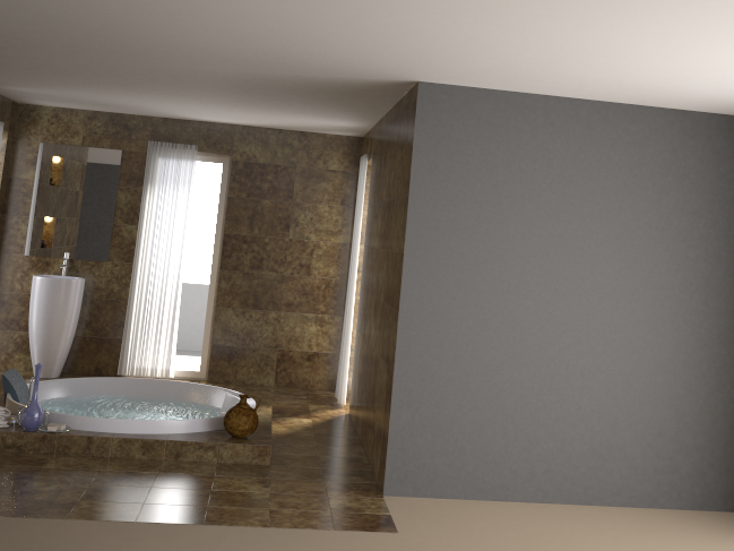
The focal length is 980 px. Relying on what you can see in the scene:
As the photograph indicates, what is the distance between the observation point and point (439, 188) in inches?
238

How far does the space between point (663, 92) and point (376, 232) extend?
9.30 ft

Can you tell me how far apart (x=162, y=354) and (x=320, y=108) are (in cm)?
321

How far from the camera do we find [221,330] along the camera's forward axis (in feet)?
32.1

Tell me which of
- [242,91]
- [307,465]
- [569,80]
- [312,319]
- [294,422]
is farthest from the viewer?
[312,319]

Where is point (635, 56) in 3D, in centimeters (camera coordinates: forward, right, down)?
(464, 132, -107)

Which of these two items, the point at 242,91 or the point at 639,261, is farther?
the point at 242,91

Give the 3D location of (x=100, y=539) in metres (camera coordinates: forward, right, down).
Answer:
(4.96, -1.25, 1.21)

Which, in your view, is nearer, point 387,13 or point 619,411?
point 387,13

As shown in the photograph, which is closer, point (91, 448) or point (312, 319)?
point (91, 448)

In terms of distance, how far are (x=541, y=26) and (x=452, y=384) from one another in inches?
102

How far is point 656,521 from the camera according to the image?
599 cm

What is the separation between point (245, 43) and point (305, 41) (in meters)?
0.41

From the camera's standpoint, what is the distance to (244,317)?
9.78 meters

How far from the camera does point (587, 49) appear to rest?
4589mm

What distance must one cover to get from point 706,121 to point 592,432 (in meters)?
2.11

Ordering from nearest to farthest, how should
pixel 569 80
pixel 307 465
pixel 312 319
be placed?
1. pixel 569 80
2. pixel 307 465
3. pixel 312 319

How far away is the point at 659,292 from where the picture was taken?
6.22m

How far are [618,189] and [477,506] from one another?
2102 millimetres

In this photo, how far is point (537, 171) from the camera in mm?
6105

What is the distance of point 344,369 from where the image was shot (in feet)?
29.6

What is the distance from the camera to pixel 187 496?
5.80 metres

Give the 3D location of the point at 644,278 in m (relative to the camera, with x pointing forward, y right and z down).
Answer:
(6.20, 1.76, 0.02)
